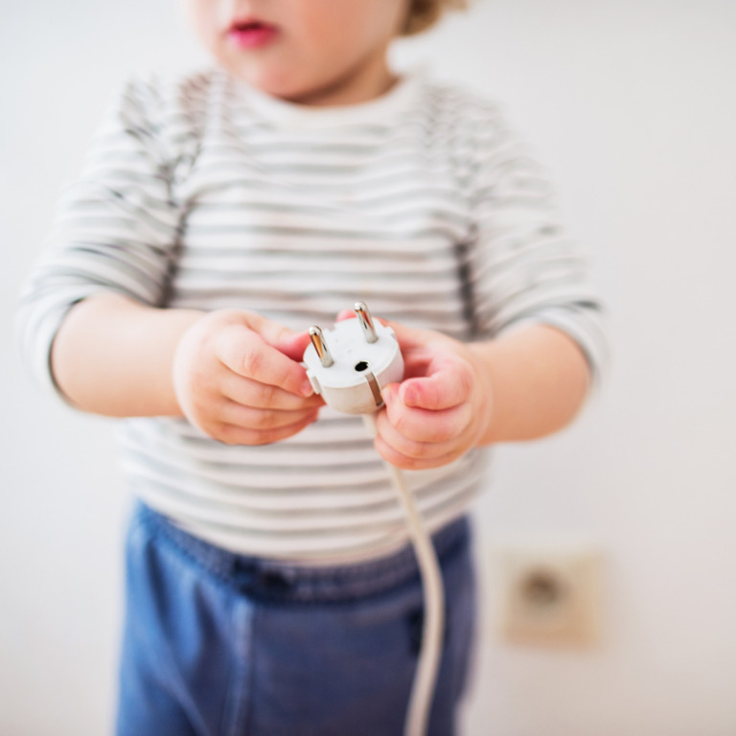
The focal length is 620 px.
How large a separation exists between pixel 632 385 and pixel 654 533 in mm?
161

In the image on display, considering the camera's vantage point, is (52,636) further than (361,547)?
Yes

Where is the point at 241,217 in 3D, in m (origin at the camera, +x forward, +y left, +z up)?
(0.44, 0.09, 0.11)

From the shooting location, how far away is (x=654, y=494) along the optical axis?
65 centimetres

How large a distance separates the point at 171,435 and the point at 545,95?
478 millimetres

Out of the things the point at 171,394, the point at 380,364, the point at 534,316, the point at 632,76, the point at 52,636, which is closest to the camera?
the point at 380,364

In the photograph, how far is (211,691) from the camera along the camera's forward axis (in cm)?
48

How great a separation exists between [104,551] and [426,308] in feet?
1.59

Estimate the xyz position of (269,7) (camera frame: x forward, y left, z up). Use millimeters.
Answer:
(424, 67, 247)

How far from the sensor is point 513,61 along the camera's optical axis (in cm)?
61

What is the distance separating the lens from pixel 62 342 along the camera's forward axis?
0.38 meters

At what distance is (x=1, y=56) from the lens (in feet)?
2.08

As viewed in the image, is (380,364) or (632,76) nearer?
(380,364)

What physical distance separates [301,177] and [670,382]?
420mm

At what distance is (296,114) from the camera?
480 mm

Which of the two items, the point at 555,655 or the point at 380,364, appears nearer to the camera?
the point at 380,364

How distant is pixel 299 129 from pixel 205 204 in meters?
0.10

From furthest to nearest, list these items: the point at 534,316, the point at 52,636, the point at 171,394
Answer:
the point at 52,636, the point at 534,316, the point at 171,394

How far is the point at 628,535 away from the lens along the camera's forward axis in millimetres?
658

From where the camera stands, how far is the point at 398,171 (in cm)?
47

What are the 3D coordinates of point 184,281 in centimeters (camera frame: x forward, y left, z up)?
(45, 13, 6)

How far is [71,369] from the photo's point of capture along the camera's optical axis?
38 centimetres

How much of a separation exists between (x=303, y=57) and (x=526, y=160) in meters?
0.19
